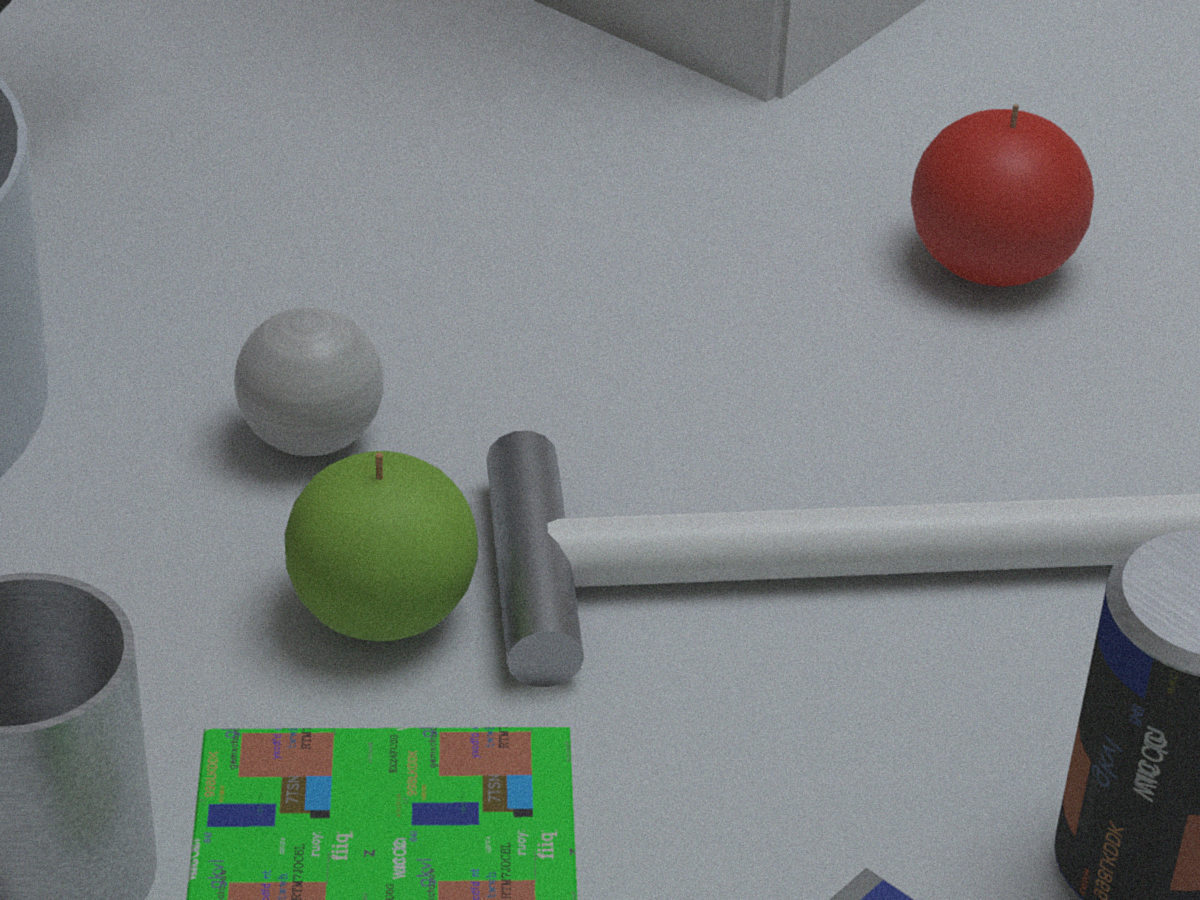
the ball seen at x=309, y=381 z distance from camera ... 998mm.
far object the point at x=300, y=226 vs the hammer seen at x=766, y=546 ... The point at x=300, y=226.
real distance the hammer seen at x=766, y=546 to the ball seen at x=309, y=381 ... 180mm.
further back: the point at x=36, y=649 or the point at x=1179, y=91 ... The point at x=1179, y=91.
